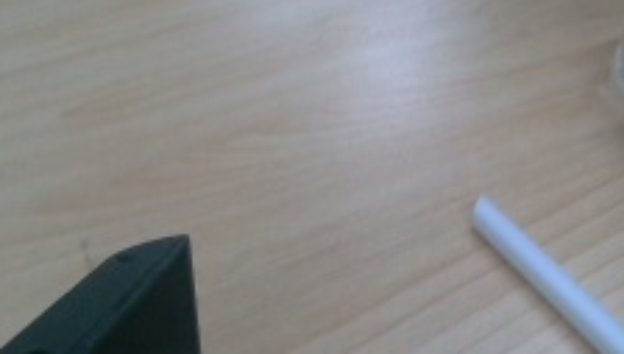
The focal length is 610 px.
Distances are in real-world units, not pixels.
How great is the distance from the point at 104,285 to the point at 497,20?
11.86 inches

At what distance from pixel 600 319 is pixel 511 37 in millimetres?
182

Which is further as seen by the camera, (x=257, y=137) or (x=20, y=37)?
(x=20, y=37)

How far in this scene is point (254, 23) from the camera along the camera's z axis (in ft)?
1.107

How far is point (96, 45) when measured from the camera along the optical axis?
1.070ft

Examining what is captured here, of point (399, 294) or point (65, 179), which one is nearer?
point (399, 294)

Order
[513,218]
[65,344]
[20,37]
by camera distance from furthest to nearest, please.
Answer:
[20,37]
[513,218]
[65,344]

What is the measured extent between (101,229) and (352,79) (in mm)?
135

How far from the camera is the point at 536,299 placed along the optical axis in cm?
20.4

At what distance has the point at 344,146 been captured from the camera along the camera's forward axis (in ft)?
0.868

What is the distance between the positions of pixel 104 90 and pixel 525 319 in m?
0.215

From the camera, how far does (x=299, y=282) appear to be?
21.4cm

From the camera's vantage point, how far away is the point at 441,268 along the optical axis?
21.5 centimetres

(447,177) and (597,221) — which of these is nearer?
(597,221)

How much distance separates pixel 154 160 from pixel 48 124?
5.6 cm

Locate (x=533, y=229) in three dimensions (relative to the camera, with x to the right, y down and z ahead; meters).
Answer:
(0.086, 0.020, 0.225)

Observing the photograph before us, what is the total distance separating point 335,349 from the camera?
195 mm

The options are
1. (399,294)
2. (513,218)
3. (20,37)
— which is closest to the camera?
(399,294)

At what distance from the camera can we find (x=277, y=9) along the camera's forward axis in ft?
1.137

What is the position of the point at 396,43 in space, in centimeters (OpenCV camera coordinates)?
(4.5, -6.9, 32.0)

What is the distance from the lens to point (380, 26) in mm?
332

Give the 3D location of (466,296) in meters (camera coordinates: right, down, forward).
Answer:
(0.055, 0.042, 0.206)

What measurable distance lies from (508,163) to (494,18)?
0.386 ft
